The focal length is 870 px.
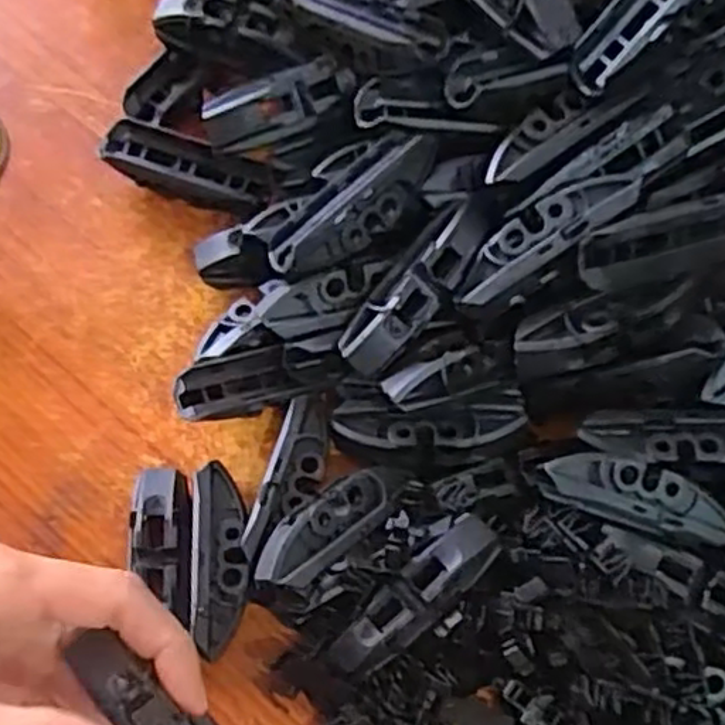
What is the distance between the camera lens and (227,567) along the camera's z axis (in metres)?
0.301

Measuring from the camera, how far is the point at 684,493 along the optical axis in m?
0.306

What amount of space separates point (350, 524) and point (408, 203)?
0.398 ft

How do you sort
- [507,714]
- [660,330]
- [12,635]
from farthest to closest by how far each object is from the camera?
1. [660,330]
2. [507,714]
3. [12,635]

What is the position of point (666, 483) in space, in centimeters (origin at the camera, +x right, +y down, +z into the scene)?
(10.6, 4.4, 30.7)

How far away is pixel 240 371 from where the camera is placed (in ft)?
1.097

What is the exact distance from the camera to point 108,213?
0.382 m

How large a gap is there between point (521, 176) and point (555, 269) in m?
0.035

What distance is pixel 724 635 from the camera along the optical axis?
303 millimetres

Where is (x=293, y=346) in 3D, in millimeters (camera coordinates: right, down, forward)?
(-26, -4, 323)

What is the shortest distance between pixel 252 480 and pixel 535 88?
0.179 metres

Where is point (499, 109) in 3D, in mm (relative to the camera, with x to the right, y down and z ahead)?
(49, -89, 346)

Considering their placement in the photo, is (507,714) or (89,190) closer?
(507,714)

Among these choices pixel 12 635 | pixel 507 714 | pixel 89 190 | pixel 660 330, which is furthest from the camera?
pixel 89 190

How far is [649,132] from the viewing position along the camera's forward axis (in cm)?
33.7

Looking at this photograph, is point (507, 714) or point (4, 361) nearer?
point (507, 714)

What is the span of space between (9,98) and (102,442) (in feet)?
0.544

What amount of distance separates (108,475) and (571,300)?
0.184 m

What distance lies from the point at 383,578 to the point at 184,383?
0.340 ft

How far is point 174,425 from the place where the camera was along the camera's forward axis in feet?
1.124

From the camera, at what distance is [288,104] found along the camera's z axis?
0.358 m

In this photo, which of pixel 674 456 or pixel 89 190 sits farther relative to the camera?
pixel 89 190

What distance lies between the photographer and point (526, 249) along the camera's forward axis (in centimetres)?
31.6
